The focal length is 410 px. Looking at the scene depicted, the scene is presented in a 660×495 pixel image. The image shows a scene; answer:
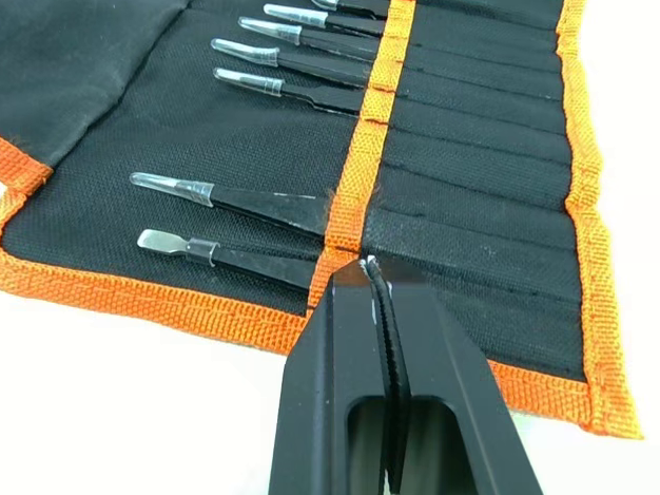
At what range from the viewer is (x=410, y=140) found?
0.415ft

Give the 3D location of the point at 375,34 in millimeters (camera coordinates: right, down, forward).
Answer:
(17, -78, 150)

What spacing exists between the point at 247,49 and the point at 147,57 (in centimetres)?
3.5

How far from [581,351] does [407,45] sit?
4.55 inches

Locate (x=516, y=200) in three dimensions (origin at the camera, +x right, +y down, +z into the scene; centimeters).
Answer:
(5.3, -1.3, 11.7)

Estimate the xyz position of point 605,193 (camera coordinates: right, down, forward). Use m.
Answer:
(0.079, -0.015, 0.118)

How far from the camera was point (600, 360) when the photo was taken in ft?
0.308

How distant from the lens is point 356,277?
0.289ft

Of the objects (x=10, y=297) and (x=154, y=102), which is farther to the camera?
(x=154, y=102)

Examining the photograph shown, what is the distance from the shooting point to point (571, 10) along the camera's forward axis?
16.1 cm

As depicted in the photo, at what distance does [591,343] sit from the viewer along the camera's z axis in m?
0.096

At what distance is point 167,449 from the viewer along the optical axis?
8.8cm

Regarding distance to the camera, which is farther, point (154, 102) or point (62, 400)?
point (154, 102)

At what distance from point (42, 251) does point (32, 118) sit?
0.046 meters

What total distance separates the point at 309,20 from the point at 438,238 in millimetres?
98

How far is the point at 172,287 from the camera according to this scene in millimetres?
98

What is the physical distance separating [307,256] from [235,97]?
0.212ft

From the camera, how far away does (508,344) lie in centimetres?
9.6

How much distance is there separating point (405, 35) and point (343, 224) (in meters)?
0.089

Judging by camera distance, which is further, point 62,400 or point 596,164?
point 596,164

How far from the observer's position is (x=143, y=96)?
0.443 ft
